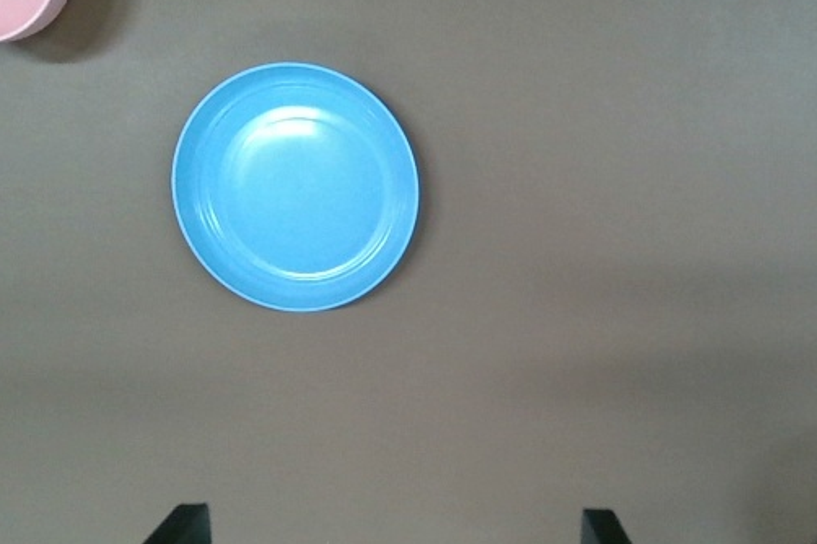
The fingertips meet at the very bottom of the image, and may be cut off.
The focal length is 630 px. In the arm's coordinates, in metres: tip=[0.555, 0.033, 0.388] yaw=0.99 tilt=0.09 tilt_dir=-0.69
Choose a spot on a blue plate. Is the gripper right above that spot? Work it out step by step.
Blue plate: at (293, 170)
Spot straight below the gripper: (430, 272)
Gap right in the image ≈ -0.112 m
Gap up in the image ≈ 0.087 m
Image right, in the arm's axes = (cos(yaw), sin(yaw)) = (cos(0.99), sin(0.99)) = (0.549, 0.836)
Image up, in the arm's axes = (-sin(yaw), cos(yaw)) = (-0.836, 0.549)
Move = gap right · image right + gap up · image up = -0.112 · (0.549, 0.836) + 0.087 · (-0.836, 0.549) = (-0.134, -0.046) m
New position = tip + move = (0.555, 0.033) + (-0.134, -0.046) = (0.421, -0.013) m
Distance to move = √((-0.134)² + (-0.046)²) = 0.142 m
Lined up (within 0.02 m)? 0.142 ≥ 0.02, so no
